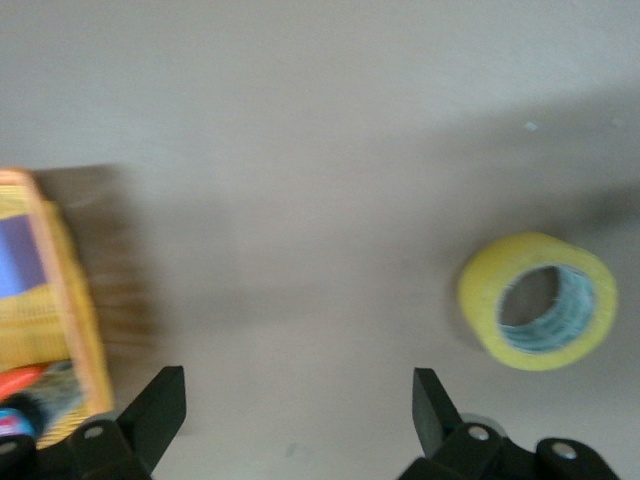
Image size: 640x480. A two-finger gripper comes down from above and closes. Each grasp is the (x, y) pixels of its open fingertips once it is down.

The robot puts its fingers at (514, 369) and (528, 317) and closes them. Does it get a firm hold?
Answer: Yes

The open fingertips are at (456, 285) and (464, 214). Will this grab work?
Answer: No

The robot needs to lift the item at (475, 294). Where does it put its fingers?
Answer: [[546, 278], [585, 237]]

